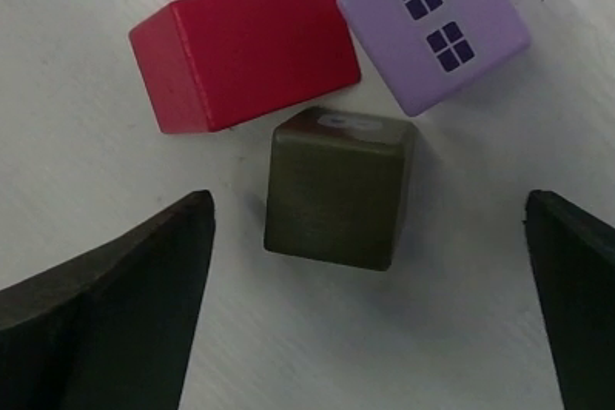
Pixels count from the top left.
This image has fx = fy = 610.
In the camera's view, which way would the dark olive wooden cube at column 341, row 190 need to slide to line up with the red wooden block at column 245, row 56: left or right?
left
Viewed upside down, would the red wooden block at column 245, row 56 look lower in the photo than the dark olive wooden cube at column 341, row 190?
yes
